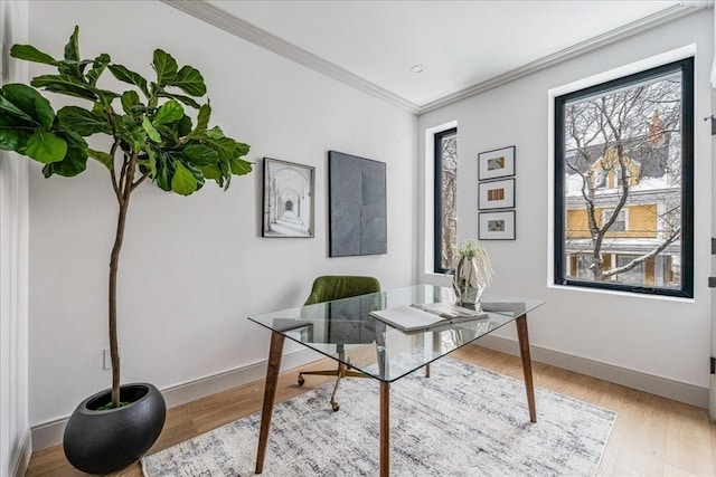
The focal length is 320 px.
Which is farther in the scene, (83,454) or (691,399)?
(691,399)

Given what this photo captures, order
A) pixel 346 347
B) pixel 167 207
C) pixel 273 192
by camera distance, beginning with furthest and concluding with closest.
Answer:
pixel 273 192, pixel 167 207, pixel 346 347

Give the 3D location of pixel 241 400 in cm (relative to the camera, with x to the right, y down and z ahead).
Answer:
(-81, 113, 222)

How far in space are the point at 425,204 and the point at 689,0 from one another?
2.52 m

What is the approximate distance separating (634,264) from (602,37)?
178 centimetres

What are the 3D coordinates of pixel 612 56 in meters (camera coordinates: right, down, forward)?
(1.98, -1.42, 2.49)

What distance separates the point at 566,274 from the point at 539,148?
1.16 metres

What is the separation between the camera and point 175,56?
2.13m

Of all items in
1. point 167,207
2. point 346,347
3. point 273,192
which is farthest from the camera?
point 273,192

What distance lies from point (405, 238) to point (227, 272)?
2134 mm

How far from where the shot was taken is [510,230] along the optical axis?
307 cm

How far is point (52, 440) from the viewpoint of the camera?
5.71ft

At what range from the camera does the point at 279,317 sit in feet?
5.52

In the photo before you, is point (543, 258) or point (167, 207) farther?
point (543, 258)

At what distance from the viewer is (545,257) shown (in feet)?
9.36

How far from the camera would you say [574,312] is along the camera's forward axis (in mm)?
2689

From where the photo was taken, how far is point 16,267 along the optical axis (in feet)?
4.84

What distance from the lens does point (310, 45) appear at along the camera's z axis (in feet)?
8.57

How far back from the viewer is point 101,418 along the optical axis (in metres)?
1.43

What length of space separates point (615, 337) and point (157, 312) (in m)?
3.32

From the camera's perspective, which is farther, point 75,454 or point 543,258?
point 543,258

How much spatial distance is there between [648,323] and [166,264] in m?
3.40

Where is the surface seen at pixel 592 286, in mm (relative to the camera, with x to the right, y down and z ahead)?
(1989, 408, 2717)
